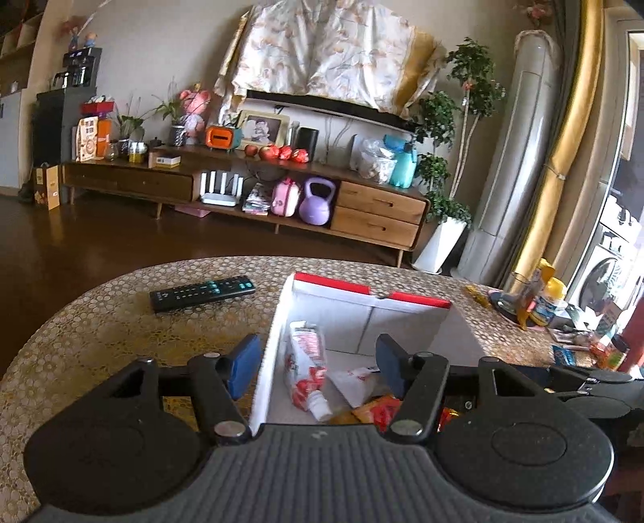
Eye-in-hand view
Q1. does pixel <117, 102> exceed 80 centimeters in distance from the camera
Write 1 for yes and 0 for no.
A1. 1

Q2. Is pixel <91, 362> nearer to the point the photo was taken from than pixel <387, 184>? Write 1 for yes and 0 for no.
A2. 1

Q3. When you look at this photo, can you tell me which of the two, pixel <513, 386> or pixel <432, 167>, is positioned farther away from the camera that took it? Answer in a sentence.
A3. Pixel <432, 167> is farther.

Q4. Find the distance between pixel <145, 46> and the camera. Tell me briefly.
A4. Roughly 141 centimeters.

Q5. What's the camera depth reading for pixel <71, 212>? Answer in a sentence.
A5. I'd estimate 155 centimeters.

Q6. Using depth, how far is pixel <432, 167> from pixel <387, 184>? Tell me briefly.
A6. Just about 31 centimeters.

